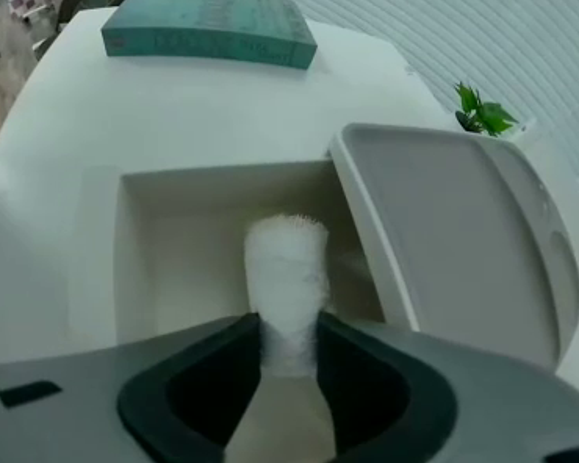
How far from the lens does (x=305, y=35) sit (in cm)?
23.1

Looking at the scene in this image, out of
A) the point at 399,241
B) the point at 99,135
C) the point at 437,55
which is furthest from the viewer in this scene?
the point at 437,55

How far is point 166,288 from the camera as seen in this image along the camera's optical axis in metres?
0.141

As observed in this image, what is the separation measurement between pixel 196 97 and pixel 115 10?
27.9cm

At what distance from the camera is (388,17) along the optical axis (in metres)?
0.373

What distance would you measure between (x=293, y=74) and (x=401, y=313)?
0.280 m

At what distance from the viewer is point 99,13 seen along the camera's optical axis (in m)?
0.210

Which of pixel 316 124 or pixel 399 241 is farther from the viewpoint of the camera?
pixel 316 124

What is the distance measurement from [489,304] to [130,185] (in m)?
0.194

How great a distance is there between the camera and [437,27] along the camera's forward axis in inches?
13.05

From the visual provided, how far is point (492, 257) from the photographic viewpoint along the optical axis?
115 mm

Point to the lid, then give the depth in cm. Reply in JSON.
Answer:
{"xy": [456, 230], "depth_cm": 11.4}

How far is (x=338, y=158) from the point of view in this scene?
0.109m

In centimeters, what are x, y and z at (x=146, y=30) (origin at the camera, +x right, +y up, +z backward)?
(-15.5, 21.0, -17.5)

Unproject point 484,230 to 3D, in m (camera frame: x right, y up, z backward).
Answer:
(0.119, -0.002, -0.121)

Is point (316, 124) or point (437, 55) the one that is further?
point (437, 55)

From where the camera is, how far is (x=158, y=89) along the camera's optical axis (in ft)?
0.622

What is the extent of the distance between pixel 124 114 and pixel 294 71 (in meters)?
0.202

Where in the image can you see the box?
(160,230)
